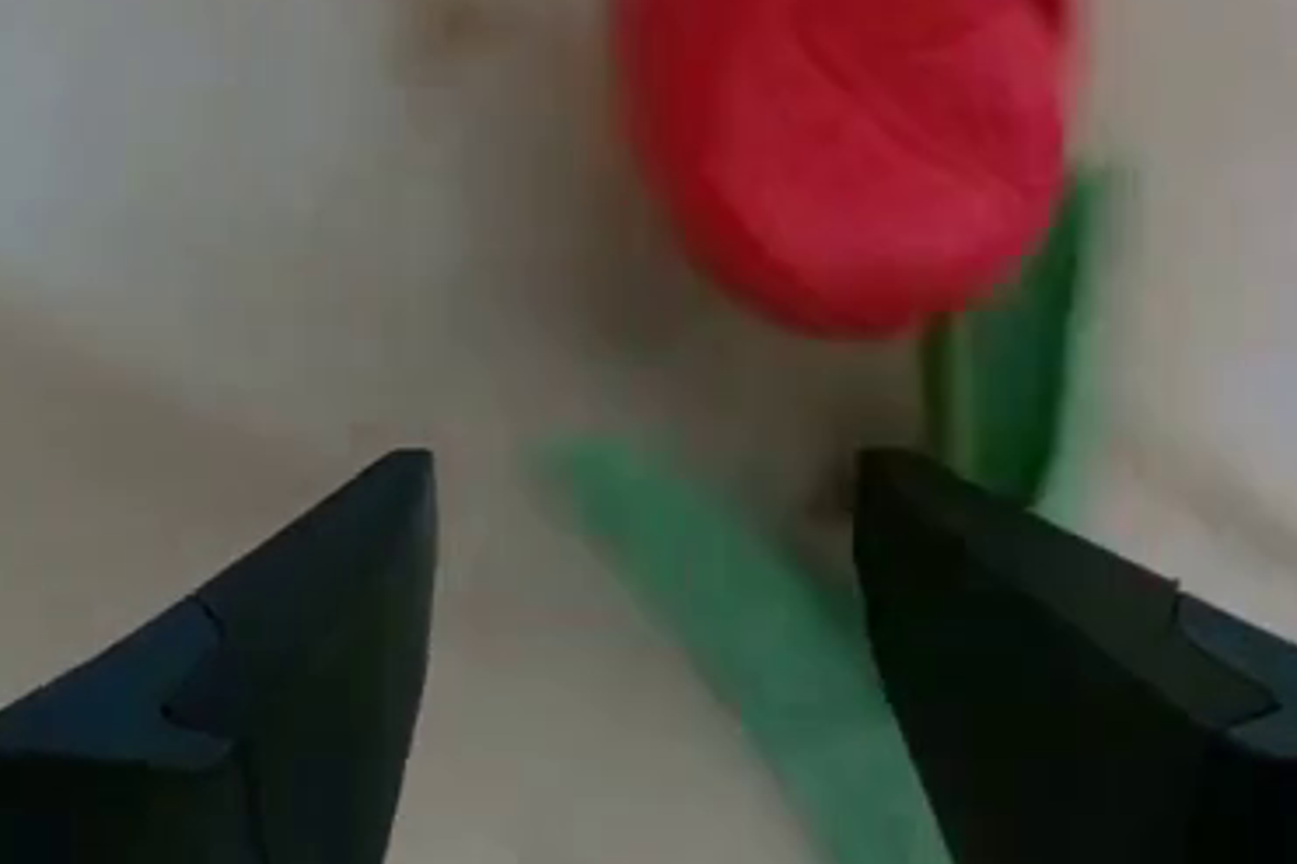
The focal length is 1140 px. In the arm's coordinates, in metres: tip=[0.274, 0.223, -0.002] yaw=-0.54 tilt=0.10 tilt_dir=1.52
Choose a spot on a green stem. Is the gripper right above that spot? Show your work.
Green stem: pixel (784, 676)
Going straight down, the gripper lands at: (674, 467)
Gap right in the image ≈ 0.012 m
Gap up in the image ≈ -0.024 m
Image right, in the arm's axes = (cos(yaw), sin(yaw)) = (cos(-0.54), sin(-0.54)) = (0.858, -0.514)
Image up, in the arm's axes = (-sin(yaw), cos(yaw)) = (0.514, 0.858)
Move = gap right × image right + gap up × image up = 0.012 × (0.858, -0.514) + (-0.024) × (0.514, 0.858) = (-0.002, -0.027) m
Target = tip + move = (0.274, 0.223) + (-0.002, -0.027) = (0.272, 0.196) m
Length of the move = √((-0.002)² + (-0.027)²) = 0.027 m
Lined up (within 0.02 m)? 0.027 ≥ 0.02, so no
